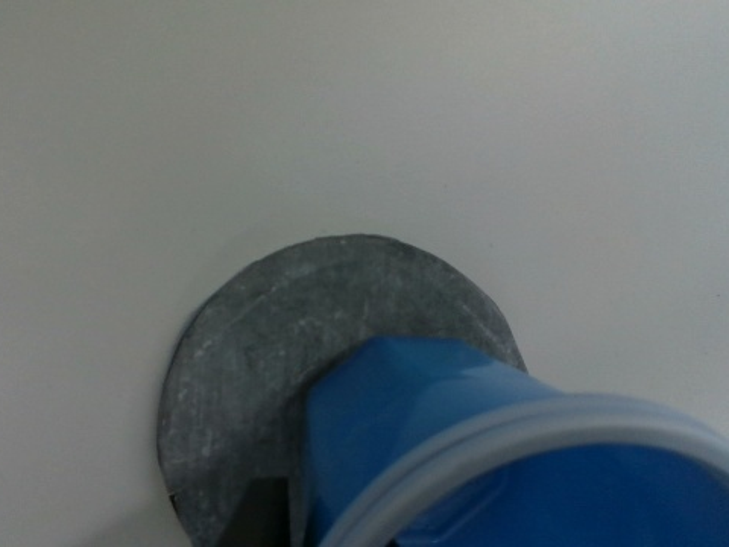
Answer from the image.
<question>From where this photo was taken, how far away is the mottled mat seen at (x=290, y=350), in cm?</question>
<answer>Roughly 15.3 cm.</answer>
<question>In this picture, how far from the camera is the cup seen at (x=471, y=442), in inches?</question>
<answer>The depth is 6.1 in.</answer>
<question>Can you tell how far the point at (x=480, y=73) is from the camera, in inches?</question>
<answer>The depth is 6.0 in.</answer>
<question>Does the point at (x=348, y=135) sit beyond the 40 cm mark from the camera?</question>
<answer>No.</answer>
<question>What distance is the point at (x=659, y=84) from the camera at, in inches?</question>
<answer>It's roughly 6.3 in from the lens.</answer>
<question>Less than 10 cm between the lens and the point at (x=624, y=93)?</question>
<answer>No.</answer>
